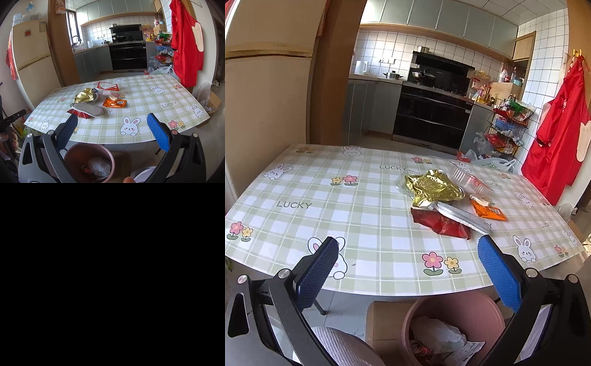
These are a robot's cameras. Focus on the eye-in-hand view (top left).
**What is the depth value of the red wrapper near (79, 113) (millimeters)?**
398 millimeters

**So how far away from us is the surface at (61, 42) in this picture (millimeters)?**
844 millimeters

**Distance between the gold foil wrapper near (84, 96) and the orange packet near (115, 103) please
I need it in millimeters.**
180 millimeters

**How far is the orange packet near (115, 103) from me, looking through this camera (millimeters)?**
439 millimeters

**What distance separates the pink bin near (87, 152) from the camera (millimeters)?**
400 millimeters

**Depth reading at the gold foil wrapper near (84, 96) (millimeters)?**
472 millimeters

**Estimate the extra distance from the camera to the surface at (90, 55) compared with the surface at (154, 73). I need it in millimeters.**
441 millimeters

